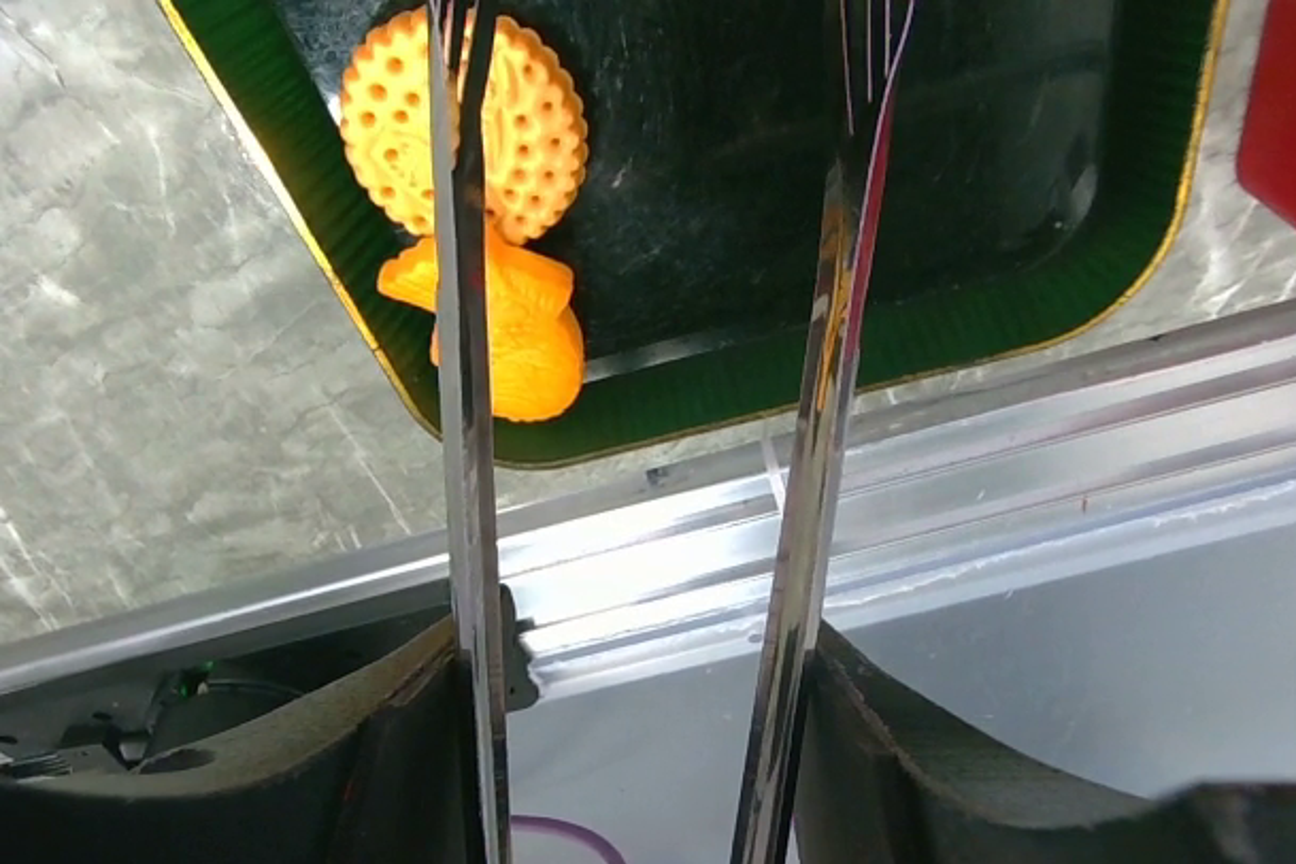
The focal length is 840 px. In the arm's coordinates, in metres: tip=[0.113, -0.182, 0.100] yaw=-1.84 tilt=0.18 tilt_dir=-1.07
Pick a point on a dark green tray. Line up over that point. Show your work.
Dark green tray: at (1048, 126)
Going straight down, the gripper lands at: (613, 341)
Gap right in the picture ≈ 0.100 m
Gap up in the picture ≈ 0.052 m
Picture right, in the arm's axes = (cos(yaw), sin(yaw)) = (cos(-1.84), sin(-1.84)) = (-0.266, -0.964)
Picture up, in the arm's axes = (-sin(yaw), cos(yaw)) = (0.964, -0.266)
Move = gap right · picture right + gap up · picture up = 0.100 · (-0.266, -0.964) + 0.052 · (0.964, -0.266) = (0.024, -0.110) m
New position = tip + move = (0.113, -0.182) + (0.024, -0.110) = (0.137, -0.292) m
Distance to move = √(0.024² + (-0.110)²) = 0.113 m
Already lined up (within 0.02 m)? 0.113 ≥ 0.02, so no
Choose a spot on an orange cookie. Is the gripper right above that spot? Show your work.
Orange cookie: at (533, 105)
Going straight down, the gripper lands at: (613, 341)
Gap right in the picture ≈ -0.014 m
Gap up in the picture ≈ 0.063 m
Picture right, in the arm's axes = (cos(yaw), sin(yaw)) = (cos(-1.84), sin(-1.84)) = (-0.266, -0.964)
Picture up, in the arm's axes = (-sin(yaw), cos(yaw)) = (0.964, -0.266)
Move = gap right · picture right + gap up · picture up = -0.014 · (-0.266, -0.964) + 0.063 · (0.964, -0.266) = (0.064, -0.003) m
New position = tip + move = (0.113, -0.182) + (0.064, -0.003) = (0.177, -0.185) m
Distance to move = √(0.064² + (-0.003)²) = 0.064 m
Lined up (within 0.02 m)? 0.064 ≥ 0.02, so no
